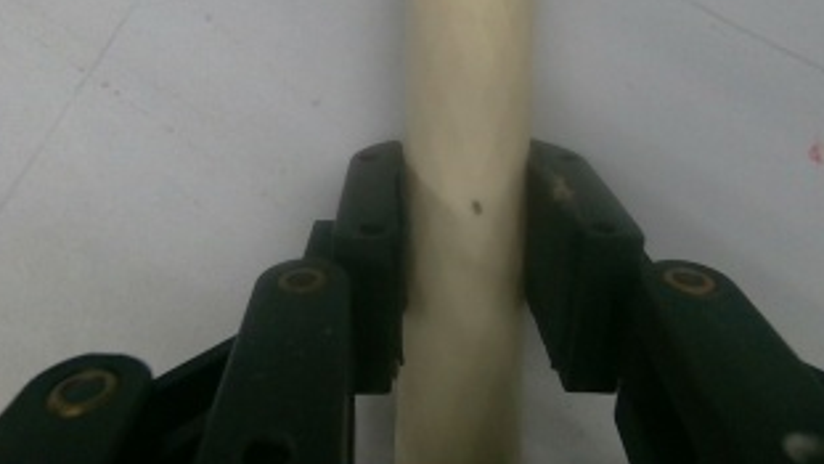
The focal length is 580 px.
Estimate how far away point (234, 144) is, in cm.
11.4
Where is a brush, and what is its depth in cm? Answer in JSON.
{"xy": [467, 83], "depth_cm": 8.5}
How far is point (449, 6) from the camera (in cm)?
8.6
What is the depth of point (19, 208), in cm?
11.1
